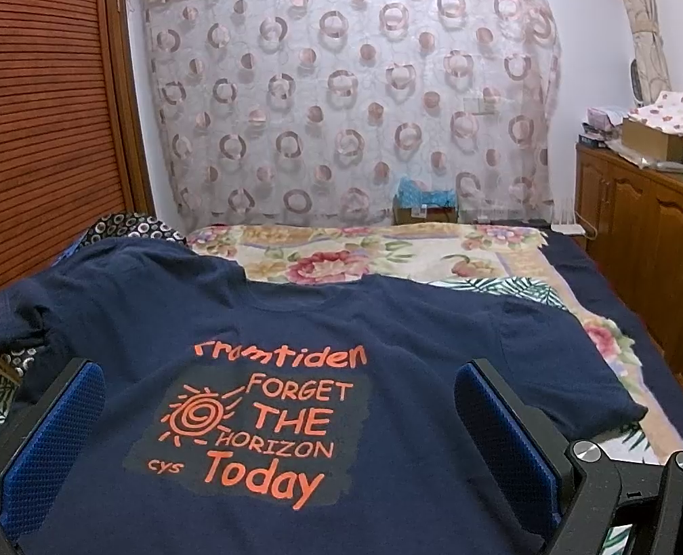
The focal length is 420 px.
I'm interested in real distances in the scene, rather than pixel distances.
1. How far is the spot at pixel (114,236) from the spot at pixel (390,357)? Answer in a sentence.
They're about 16.3 inches apart.
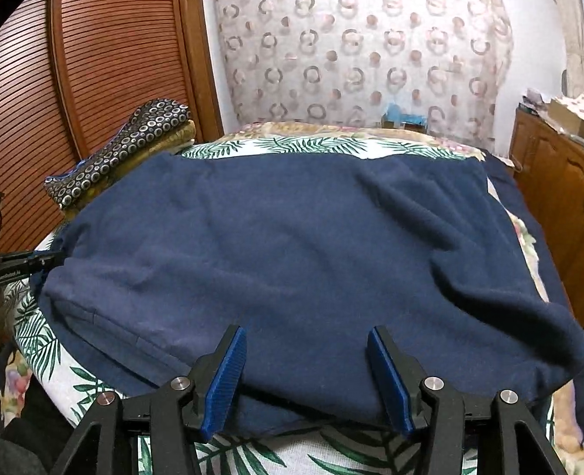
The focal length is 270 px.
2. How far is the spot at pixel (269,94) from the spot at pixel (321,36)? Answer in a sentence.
They're about 25.3 inches apart.
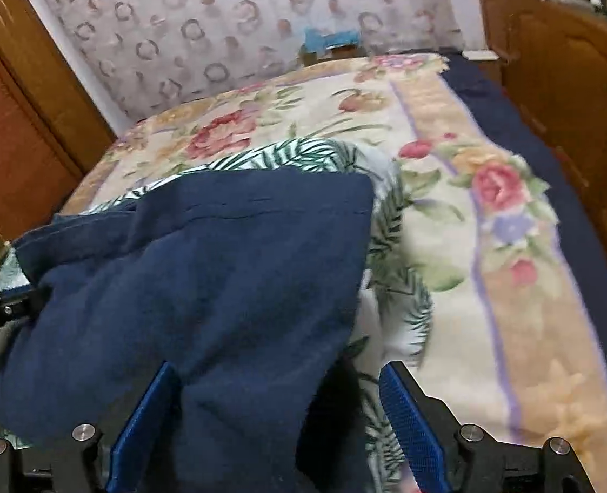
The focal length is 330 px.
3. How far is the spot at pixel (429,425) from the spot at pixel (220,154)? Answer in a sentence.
They're about 35.7 inches apart.
